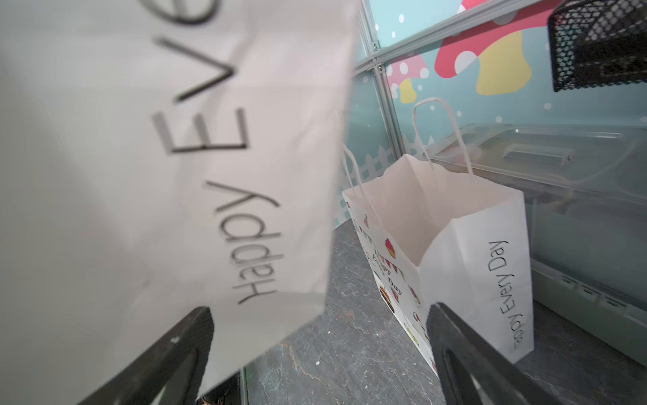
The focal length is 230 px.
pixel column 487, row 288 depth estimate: 27.3cm.
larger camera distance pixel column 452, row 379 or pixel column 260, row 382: Pixel column 260, row 382.
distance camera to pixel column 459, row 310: 26.5cm.
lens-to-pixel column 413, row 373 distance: 38.1cm.
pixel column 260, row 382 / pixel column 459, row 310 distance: 43.2cm.
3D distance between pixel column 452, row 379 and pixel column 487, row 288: 25.6cm.
